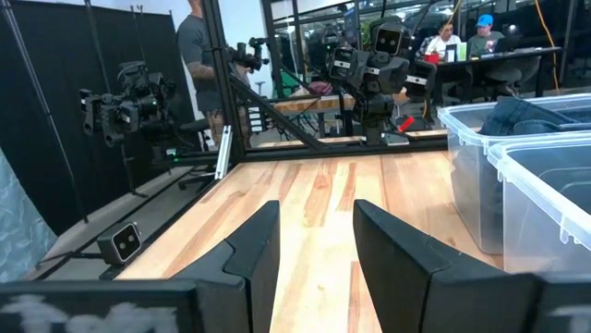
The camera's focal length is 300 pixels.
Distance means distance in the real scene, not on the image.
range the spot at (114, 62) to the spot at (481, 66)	4.32 m
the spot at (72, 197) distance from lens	2.42 m
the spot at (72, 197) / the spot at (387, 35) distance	2.77 m
